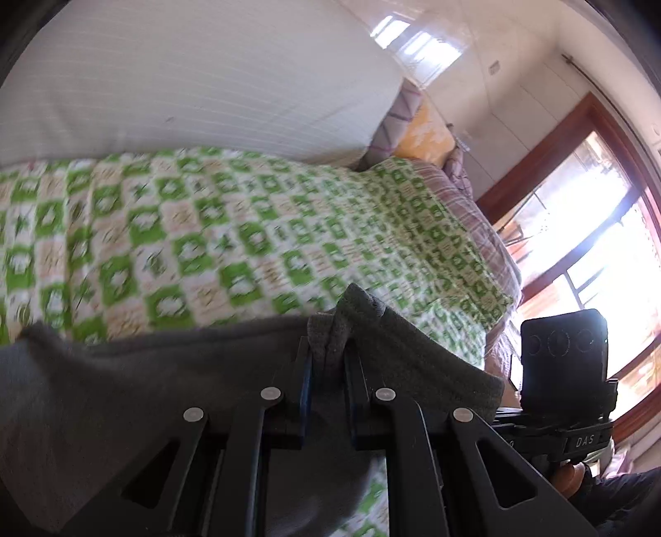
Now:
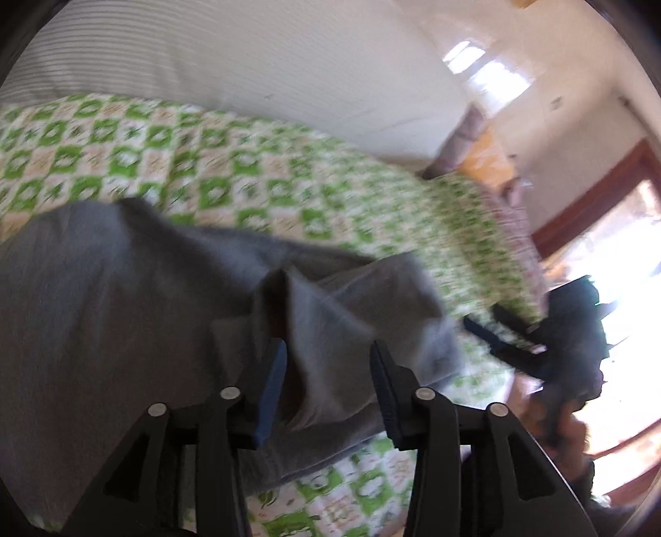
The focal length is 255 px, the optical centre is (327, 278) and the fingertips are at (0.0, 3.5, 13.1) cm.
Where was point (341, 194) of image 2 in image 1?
[265, 229]
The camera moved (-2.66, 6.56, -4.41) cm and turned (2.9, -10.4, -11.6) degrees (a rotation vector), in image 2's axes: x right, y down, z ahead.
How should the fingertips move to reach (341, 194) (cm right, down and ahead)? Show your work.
Match in image 1: (265, 229)
Lens distortion: small
With the camera's turn undone = (265, 229) rotated by (-2.9, 10.4, 11.6) degrees = (322, 237)
Shift in y = 237 - 194 = 43 px
Pixels from centre = 237 - 278 = -41 px
Depth = (focal length × move down - pixels from centre × move ahead) / shift = (255 × 6.56 - (-41) × (-4.41)) / 43 = (1672.8 - 180.81) / 43 = 1491.99 / 43 = 34.7 cm
Right of the camera ≈ 1.9 cm
Down from the camera ≈ -11.8 cm
From the fingertips = (right, down, depth) - fingertips = (1.9, -11.8, 34.7) - (0.0, 3.5, 13.1) = (1.9, -15.3, 21.6) cm
Between the fingers? no
